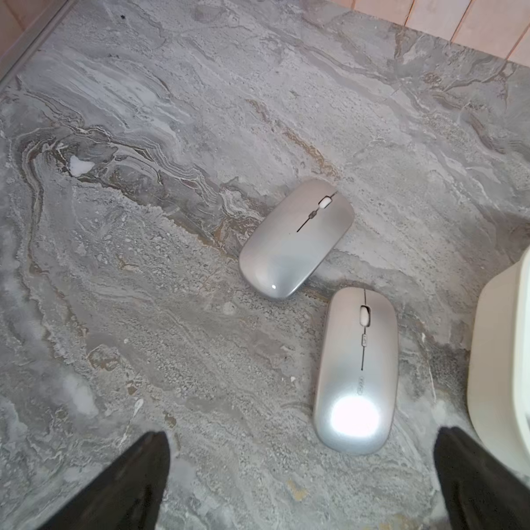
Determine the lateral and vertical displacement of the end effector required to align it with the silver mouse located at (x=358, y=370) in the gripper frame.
Move the gripper 0.038 m right and 0.060 m down.
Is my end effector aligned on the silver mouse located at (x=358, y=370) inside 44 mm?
nope
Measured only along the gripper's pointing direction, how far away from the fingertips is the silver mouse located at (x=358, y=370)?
0.089 m or so.
